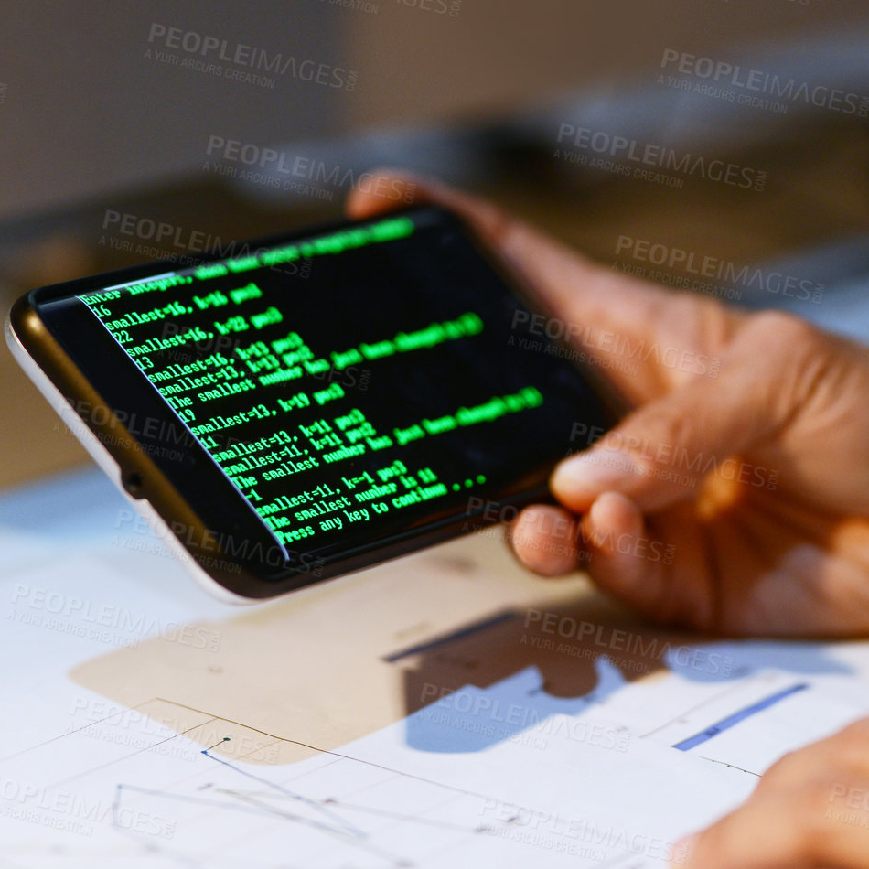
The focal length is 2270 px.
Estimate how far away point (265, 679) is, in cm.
45.4
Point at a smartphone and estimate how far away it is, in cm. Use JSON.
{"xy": [315, 394], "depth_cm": 46.2}
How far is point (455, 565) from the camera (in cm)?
50.9
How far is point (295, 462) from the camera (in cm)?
44.8
